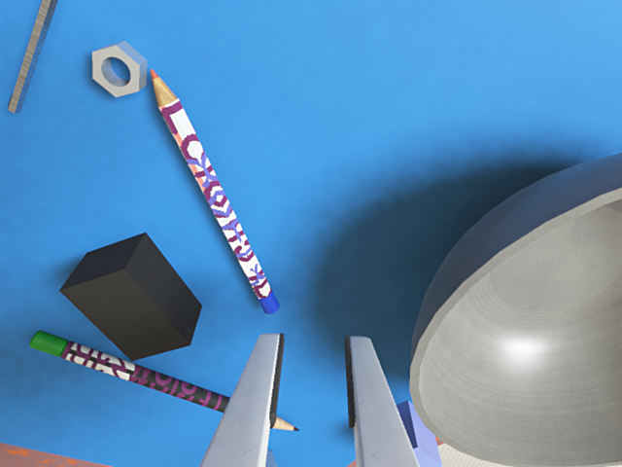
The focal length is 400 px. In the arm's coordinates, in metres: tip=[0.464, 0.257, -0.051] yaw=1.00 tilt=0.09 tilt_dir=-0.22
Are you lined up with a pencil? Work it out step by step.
Pencil: pixel (213, 191)
Going straight down, the gripper lands at: (313, 251)
Offset right in the image ≈ -0.035 m
Offset up in the image ≈ 0.031 m
Image right, in the arm's axes = (cos(yaw), sin(yaw)) = (cos(1.00), sin(1.00)) = (0.540, 0.841)
Image up, in the arm's axes = (-sin(yaw), cos(yaw)) = (-0.841, 0.540)
Move = offset right × image right + offset up × image up = -0.035 × (0.540, 0.841) + 0.031 × (-0.841, 0.540) = (-0.045, -0.013) m
New position = tip + move = (0.464, 0.257) + (-0.045, -0.013) = (0.419, 0.244) m
Distance to move = √((-0.045)² + (-0.013)²) = 0.047 m
Lined up (within 0.02 m)? 0.047 ≥ 0.02, so no
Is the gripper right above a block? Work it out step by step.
Block: pixel (134, 298)
Going straight down, the gripper lands at: (313, 251)
Offset right in the image ≈ -0.066 m
Offset up in the image ≈ -0.005 m
Image right, in the arm's axes = (cos(yaw), sin(yaw)) = (cos(1.00), sin(1.00)) = (0.540, 0.841)
Image up, in the arm's axes = (-sin(yaw), cos(yaw)) = (-0.841, 0.540)
Move = offset right × image right + offset up × image up = -0.066 × (0.540, 0.841) + (-0.005) × (-0.841, 0.540) = (-0.031, -0.058) m
New position = tip + move = (0.464, 0.257) + (-0.031, -0.058) = (0.433, 0.199) m
Distance to move = √((-0.031)² + (-0.058)²) = 0.066 m
Lined up (within 0.02 m)? 0.066 ≥ 0.02, so no
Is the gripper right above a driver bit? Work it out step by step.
Driver bit: pixel (31, 54)
Going straight down, the gripper lands at: (313, 251)
Offset right in the image ≈ -0.083 m
Offset up in the image ≈ 0.073 m
Image right, in the arm's axes = (cos(yaw), sin(yaw)) = (cos(1.00), sin(1.00)) = (0.540, 0.841)
Image up, in the arm's axes = (-sin(yaw), cos(yaw)) = (-0.841, 0.540)
Move = offset right × image right + offset up × image up = -0.083 × (0.540, 0.841) + 0.073 × (-0.841, 0.540) = (-0.106, -0.030) m
New position = tip + move = (0.464, 0.257) + (-0.106, -0.030) = (0.358, 0.227) m
Distance to move = √((-0.106)² + (-0.030)²) = 0.110 m
Lined up (within 0.02 m)? 0.110 ≥ 0.02, so no
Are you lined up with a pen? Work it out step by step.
Pen: pixel (135, 374)
Going straight down, the gripper lands at: (313, 251)
Offset right in the image ≈ -0.088 m
Offset up in the image ≈ -0.073 m
Image right, in the arm's axes = (cos(yaw), sin(yaw)) = (cos(1.00), sin(1.00)) = (0.540, 0.841)
Image up, in the arm's axes = (-sin(yaw), cos(yaw)) = (-0.841, 0.540)
Move = offset right × image right + offset up × image up = -0.088 × (0.540, 0.841) + (-0.073) × (-0.841, 0.540) = (0.014, -0.113) m
New position = tip + move = (0.464, 0.257) + (0.014, -0.113) = (0.478, 0.144) m
Distance to move = √(0.014² + (-0.113)²) = 0.114 m
Lined up (within 0.02 m)? 0.114 ≥ 0.02, so no
